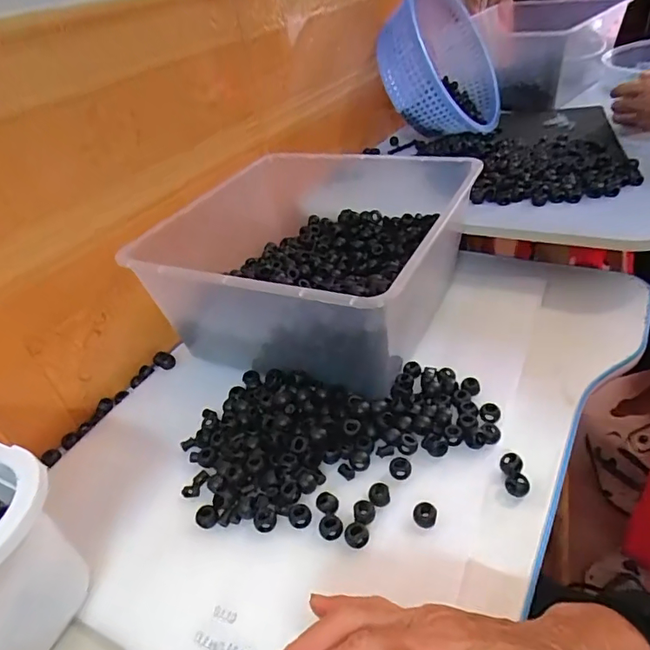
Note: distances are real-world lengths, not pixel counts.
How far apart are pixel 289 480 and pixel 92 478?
18.7 cm

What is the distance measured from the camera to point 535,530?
365 mm

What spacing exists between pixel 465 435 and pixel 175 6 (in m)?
0.512

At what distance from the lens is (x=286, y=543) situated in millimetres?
370

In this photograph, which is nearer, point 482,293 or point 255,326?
point 255,326

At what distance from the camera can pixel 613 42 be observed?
3.304 ft

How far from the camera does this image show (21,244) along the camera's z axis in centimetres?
55.5

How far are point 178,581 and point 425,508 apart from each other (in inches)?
7.48

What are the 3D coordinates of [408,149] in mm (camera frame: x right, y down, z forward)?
(159, -331, 928)

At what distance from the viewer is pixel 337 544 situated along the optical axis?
36.2cm

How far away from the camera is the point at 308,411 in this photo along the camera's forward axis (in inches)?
17.71

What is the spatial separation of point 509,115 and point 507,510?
80.8 cm

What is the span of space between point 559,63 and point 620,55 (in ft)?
0.366

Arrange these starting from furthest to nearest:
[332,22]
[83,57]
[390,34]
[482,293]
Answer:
[332,22]
[390,34]
[482,293]
[83,57]

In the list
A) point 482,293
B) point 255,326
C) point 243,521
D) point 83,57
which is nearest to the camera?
point 243,521

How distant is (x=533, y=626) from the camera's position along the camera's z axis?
26.9 centimetres

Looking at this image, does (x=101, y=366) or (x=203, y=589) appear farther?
(x=101, y=366)

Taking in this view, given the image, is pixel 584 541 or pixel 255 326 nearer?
pixel 255 326

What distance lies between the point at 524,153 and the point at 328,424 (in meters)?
0.551

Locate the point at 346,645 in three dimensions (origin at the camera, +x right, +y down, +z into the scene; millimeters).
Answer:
(11, 160, 245)

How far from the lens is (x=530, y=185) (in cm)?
64.8

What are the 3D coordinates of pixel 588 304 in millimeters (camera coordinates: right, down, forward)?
(300, -23, 558)

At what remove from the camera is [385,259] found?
23.67 inches
